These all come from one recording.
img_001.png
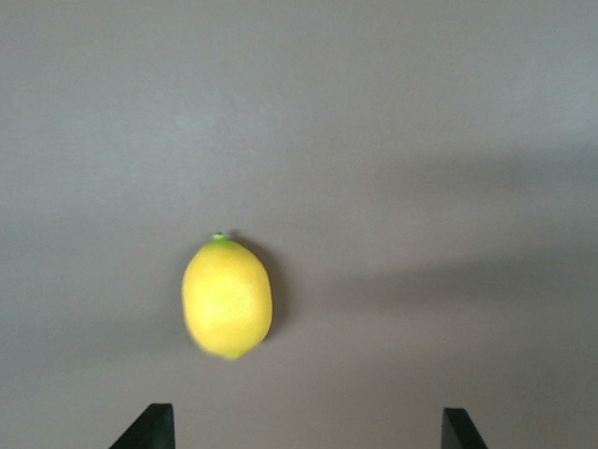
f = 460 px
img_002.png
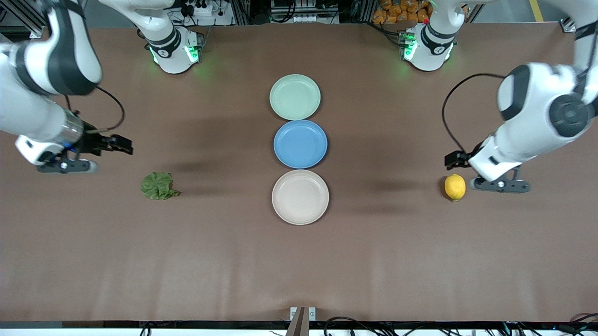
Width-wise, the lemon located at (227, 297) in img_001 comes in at 8 cm.
